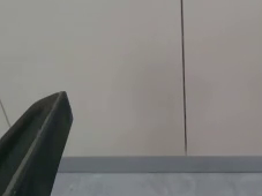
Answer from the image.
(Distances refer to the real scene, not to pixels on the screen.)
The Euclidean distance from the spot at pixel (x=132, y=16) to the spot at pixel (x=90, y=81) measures eighteen centimetres.
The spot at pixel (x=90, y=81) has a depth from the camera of eighty-one centimetres.
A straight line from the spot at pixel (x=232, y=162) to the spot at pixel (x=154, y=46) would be forty-one centimetres long.
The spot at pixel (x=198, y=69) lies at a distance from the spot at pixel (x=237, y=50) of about nine centimetres.
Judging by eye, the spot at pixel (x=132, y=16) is seventy-one centimetres from the camera.
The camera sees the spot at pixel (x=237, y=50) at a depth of seventy-two centimetres.
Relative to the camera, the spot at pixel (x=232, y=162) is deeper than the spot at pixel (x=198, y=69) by twenty centimetres.
